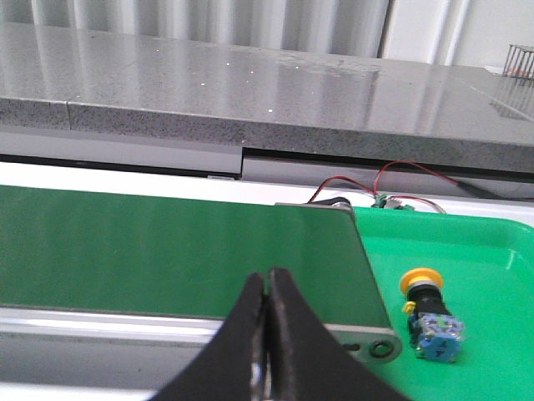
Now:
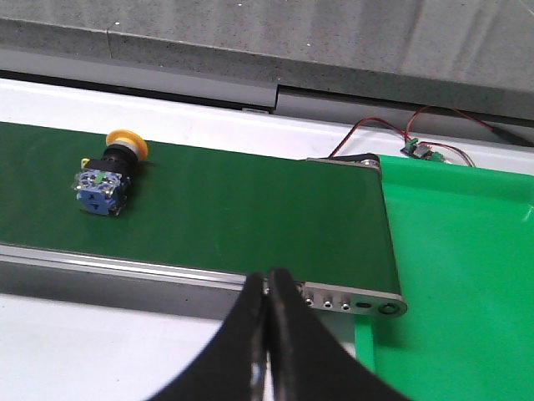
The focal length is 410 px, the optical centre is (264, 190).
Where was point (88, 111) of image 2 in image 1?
[41, 182]
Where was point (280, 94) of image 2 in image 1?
[246, 160]
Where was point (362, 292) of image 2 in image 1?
[350, 329]
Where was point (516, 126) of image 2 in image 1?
[481, 179]
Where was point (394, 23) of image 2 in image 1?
[349, 96]
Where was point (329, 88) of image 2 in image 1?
[294, 148]
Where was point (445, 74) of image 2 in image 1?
[403, 130]
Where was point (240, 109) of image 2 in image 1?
[206, 177]
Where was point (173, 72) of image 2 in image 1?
[135, 140]
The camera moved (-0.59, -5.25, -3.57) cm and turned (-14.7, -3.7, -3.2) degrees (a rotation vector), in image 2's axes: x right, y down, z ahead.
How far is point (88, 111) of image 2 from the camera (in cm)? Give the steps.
In image 1: (41, 182)
Lens distortion: small
Without the rotation = (41, 182) rotated by (14.7, 3.7, 3.2) degrees = (70, 64)
Disparity in y = 64 − 111 = -47 px
Pixels from centre = 64 − 190 = -126 px
Depth = (focal length × move down − pixels from centre × move ahead) ÷ disparity = (410 × (-5.25) − (-126) × (-3.57)) ÷ (-47) = (-2152.5 − 449.82) ÷ (-47) = -2602.32 ÷ (-47) = 55.4 cm
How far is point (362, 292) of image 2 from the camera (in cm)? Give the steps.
In image 1: (350, 329)
Lens distortion: small
Without the rotation = (350, 329) rotated by (14.7, 3.7, 3.2) degrees = (368, 225)
Disparity in y = 225 − 292 = -67 px
Pixels from centre = 225 − 190 = 35 px
Depth = (focal length × move down − pixels from centre × move ahead) ÷ disparity = (410 × (-5.25) − 35 × (-3.57)) ÷ (-67) = (-2152.5 − (-124.95)) ÷ (-67) = -2027.55 ÷ (-67) = 30.3 cm
